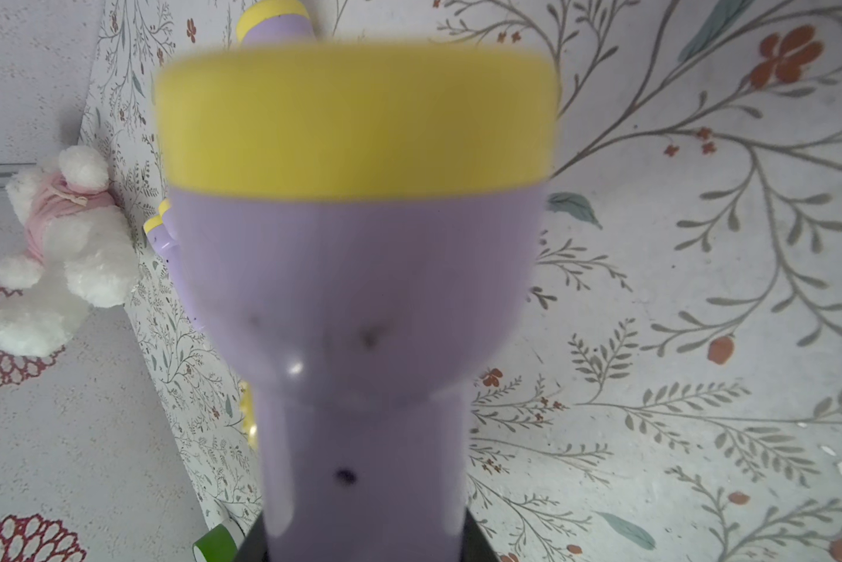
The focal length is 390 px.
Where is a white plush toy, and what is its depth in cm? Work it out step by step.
Pixel: (74, 270)
Endpoints: (52, 352), (85, 146)
Size in the image = sqrt((85 - 52)^2 + (352 - 146)^2) = 209 px
True size ≈ 25.1 cm
Depth = focal length * true size / size in the image = 390 * 25.1 / 209 = 46.8 cm
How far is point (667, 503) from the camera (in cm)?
18.2
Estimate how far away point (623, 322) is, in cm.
17.5
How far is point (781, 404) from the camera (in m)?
0.147
